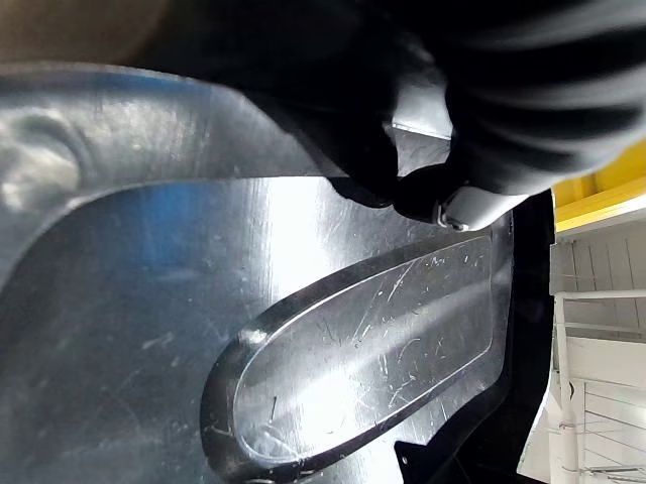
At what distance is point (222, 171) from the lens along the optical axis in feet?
0.254

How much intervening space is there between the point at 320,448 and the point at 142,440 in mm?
59

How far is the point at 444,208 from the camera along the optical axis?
0.092 meters

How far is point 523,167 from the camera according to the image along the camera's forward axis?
6.4 centimetres

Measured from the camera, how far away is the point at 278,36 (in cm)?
6.7

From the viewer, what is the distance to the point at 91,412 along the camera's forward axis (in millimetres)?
69

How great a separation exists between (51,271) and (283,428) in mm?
76

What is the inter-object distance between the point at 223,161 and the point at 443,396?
15.7 cm

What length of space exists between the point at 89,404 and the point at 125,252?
0.118 ft

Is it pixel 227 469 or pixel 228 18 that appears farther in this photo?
pixel 227 469

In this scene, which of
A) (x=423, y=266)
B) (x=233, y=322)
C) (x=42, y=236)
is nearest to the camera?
(x=42, y=236)

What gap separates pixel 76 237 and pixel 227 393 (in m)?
0.055

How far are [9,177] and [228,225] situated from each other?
42 millimetres

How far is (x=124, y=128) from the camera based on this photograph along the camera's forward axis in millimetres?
65

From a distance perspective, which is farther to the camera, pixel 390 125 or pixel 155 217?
pixel 390 125

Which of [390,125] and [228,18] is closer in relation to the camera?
[228,18]

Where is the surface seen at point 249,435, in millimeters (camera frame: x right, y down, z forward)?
(-25, 56, 91)

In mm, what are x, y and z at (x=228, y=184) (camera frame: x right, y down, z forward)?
(-28, -17, 80)

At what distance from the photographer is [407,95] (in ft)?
0.290

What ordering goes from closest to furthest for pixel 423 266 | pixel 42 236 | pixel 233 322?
pixel 42 236, pixel 233 322, pixel 423 266

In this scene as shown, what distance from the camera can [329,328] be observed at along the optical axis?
0.344 feet

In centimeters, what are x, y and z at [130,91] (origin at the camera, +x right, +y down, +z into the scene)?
(-4.3, -3.4, 6.5)

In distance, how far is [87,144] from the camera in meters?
0.062
